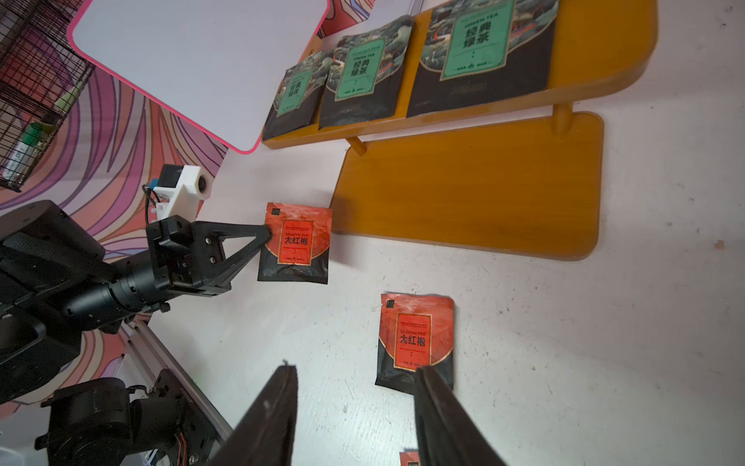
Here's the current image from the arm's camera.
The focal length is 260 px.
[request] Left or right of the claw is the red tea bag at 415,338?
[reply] To line up with the red tea bag at 415,338, the gripper must shift right.
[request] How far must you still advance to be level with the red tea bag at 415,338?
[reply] The remaining forward travel before the fingers are even with the red tea bag at 415,338 is 127 millimetres.
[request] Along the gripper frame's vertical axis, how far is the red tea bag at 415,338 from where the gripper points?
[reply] In the gripper frame, the vertical correction needed to align with the red tea bag at 415,338 is 117 millimetres down.
